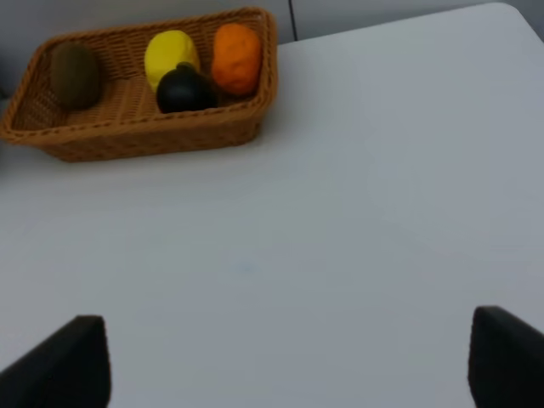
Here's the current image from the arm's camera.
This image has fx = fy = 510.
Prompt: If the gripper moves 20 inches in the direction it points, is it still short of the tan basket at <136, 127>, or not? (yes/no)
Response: No

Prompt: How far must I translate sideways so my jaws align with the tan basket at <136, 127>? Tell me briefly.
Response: I'd say 5.4 inches left.

